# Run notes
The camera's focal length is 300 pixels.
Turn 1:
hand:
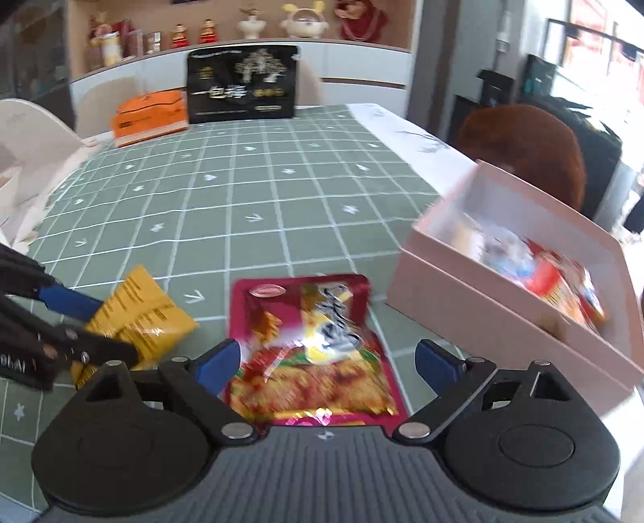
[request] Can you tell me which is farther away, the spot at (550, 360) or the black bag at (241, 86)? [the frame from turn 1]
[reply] The black bag at (241, 86)
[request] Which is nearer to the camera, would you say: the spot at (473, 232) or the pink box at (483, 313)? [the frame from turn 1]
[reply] The pink box at (483, 313)
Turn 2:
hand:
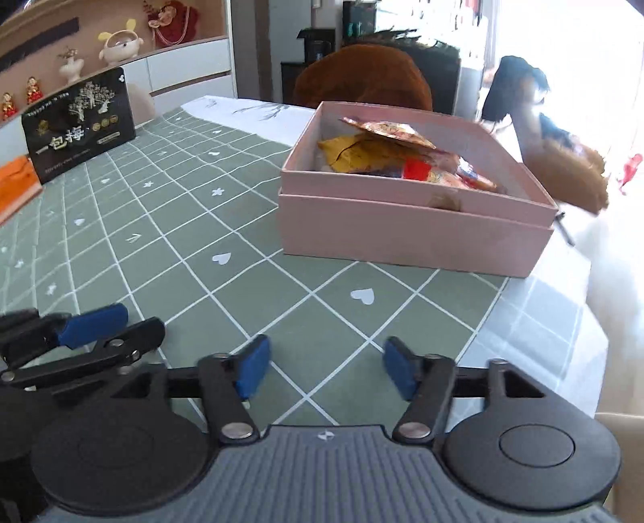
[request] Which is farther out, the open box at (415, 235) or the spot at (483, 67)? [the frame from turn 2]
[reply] The spot at (483, 67)
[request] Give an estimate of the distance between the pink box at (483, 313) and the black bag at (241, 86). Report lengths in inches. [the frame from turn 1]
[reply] 23.4 in
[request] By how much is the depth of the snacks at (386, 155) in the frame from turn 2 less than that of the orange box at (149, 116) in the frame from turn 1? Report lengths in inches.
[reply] 8.5 in
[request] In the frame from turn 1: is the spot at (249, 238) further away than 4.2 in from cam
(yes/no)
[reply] Yes
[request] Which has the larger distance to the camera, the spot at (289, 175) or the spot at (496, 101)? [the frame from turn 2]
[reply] The spot at (496, 101)
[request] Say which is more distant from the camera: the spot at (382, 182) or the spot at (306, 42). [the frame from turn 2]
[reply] The spot at (306, 42)
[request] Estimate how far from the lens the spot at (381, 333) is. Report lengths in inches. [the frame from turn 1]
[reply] 7.8 in
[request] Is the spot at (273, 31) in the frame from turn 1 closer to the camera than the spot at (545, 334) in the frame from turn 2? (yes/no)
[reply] No
